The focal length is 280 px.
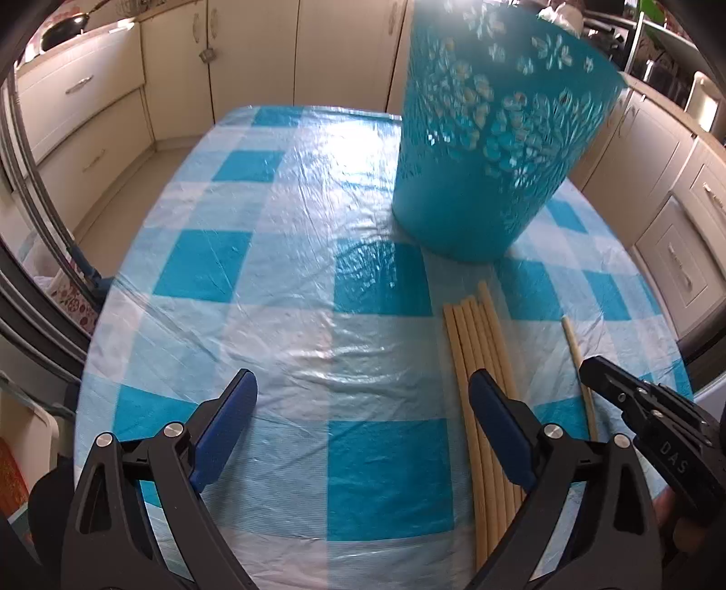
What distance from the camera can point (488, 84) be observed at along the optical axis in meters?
0.084

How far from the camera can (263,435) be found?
0.106 metres

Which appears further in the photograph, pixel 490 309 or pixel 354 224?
pixel 354 224

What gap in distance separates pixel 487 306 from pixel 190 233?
7.97 inches

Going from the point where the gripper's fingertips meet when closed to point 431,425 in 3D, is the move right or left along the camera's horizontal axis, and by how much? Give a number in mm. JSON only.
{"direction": "right", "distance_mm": 33}

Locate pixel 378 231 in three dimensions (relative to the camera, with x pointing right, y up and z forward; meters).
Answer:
(0.012, 0.044, 0.187)

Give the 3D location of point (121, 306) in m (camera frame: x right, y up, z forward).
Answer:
(-0.148, -0.007, 0.125)

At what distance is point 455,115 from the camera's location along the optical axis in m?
0.107

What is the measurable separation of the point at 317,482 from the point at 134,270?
0.556ft

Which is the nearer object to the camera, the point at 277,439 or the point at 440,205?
the point at 277,439

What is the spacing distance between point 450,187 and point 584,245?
0.208 metres

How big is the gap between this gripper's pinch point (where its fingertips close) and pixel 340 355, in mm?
12

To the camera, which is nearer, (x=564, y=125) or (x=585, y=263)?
(x=564, y=125)

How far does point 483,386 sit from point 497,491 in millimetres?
59

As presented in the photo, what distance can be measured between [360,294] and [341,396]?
5.9 cm

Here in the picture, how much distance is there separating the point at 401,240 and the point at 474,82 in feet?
0.376

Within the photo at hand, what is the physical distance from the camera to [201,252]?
15.7cm

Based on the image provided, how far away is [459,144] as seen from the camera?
118 mm

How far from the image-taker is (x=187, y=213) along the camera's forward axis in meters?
0.175

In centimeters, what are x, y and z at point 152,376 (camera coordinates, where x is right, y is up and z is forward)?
(-10.6, -4.1, 10.9)

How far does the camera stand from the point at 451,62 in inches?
3.46

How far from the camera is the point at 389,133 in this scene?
0.280 meters

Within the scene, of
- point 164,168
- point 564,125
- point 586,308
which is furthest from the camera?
point 164,168

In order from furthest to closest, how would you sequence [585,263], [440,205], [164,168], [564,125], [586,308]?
[164,168] → [585,263] → [586,308] → [440,205] → [564,125]

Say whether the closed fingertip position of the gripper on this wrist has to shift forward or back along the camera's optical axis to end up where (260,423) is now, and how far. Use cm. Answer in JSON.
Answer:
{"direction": "back", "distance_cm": 2.2}

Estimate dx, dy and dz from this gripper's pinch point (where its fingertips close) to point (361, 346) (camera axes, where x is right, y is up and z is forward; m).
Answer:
(0.000, 0.009, 0.007)

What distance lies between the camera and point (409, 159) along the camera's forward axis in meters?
0.154
